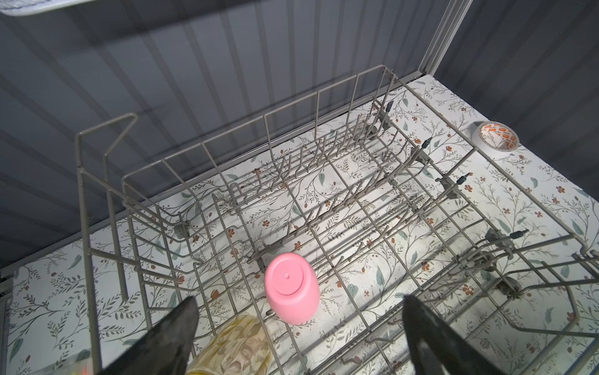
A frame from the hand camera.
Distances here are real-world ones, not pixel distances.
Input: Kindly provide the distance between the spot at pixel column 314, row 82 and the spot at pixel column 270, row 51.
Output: Roughly 14.2 cm.
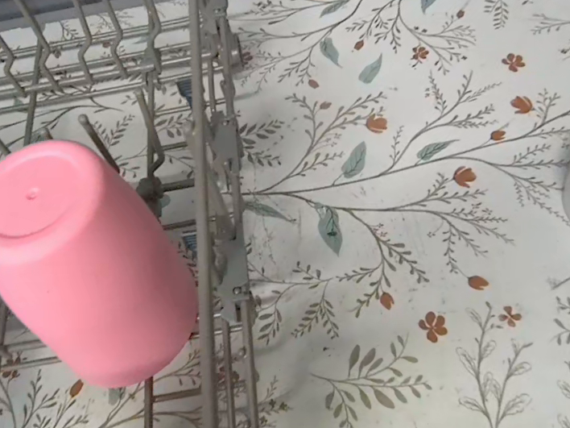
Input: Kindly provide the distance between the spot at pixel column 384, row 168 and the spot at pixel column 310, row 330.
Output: Roughly 12.2 cm.
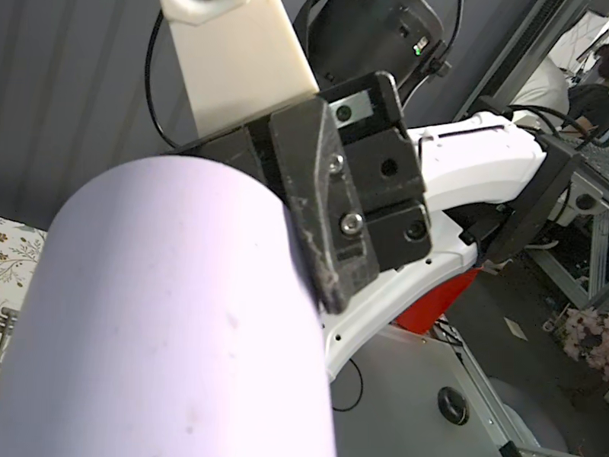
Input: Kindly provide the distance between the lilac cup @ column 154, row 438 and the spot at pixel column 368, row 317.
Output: Roughly 46.3 cm.
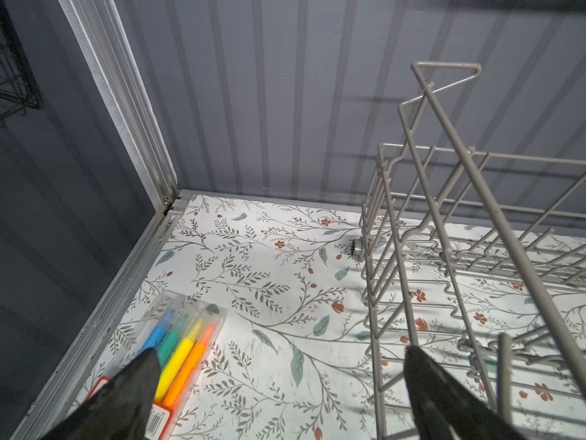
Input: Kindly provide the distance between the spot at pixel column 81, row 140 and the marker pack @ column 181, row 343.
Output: Roughly 28.5 cm.
